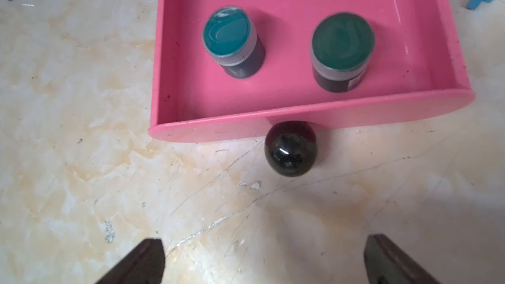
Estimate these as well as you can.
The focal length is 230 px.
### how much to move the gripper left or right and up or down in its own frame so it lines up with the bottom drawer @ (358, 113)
right 0.052m and up 0.035m

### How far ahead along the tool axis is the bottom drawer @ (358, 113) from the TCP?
0.053m

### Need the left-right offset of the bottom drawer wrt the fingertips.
right 0.052m

